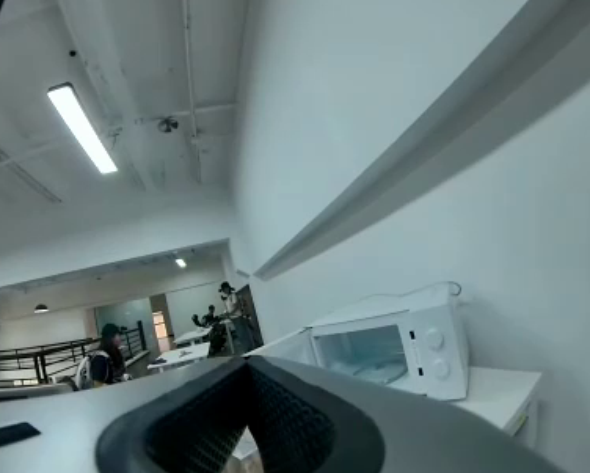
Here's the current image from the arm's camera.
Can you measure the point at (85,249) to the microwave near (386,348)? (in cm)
389.7 centimetres
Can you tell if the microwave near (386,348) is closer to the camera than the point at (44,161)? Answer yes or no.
yes
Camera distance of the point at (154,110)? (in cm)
210.0 centimetres
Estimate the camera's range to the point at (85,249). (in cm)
267.8 centimetres
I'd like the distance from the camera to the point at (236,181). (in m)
3.011 metres
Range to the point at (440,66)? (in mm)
489 millimetres
